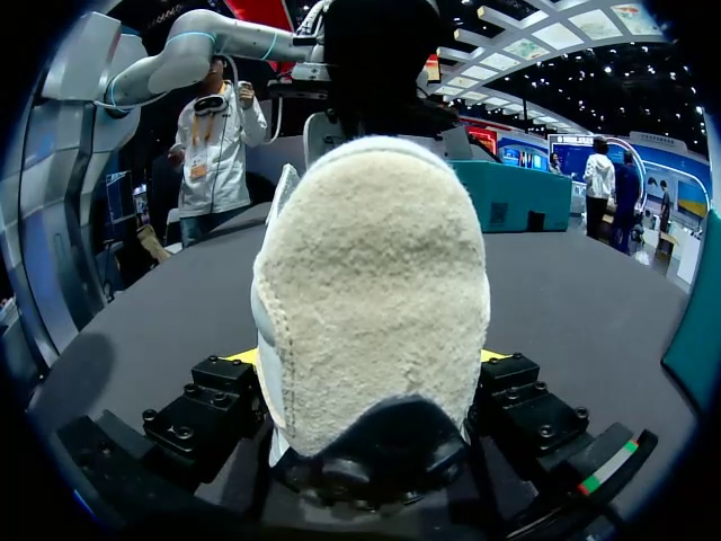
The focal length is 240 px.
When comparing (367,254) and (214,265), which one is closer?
(367,254)

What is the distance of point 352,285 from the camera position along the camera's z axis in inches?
2.03

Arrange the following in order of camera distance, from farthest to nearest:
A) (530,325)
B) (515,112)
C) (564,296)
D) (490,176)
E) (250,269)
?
1. (515,112)
2. (490,176)
3. (250,269)
4. (564,296)
5. (530,325)

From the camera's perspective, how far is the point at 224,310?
0.662ft

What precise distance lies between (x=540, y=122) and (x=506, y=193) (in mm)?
7378

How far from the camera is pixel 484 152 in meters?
2.522

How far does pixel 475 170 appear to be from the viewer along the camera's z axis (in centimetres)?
42.0

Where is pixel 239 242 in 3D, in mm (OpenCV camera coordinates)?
(-242, -32, 412)

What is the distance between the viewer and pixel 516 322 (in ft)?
0.564

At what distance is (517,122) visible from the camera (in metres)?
4.873

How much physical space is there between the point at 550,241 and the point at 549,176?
157 mm

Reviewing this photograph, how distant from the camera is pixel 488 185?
39.4 cm

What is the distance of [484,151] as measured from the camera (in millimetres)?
2518

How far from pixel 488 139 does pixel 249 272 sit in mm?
6653

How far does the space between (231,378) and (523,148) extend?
7.093m

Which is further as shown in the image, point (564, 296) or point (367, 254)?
point (564, 296)

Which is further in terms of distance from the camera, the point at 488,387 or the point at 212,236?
the point at 212,236

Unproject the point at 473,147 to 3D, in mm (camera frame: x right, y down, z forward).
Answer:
(1324, -1383, 2495)

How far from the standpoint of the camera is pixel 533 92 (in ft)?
12.868

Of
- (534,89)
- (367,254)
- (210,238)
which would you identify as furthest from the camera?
(534,89)

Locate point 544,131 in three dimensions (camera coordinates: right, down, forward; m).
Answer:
(5.155, -3.700, 4.696)

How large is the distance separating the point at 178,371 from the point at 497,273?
338 millimetres

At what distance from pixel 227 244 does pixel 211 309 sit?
0.248 meters
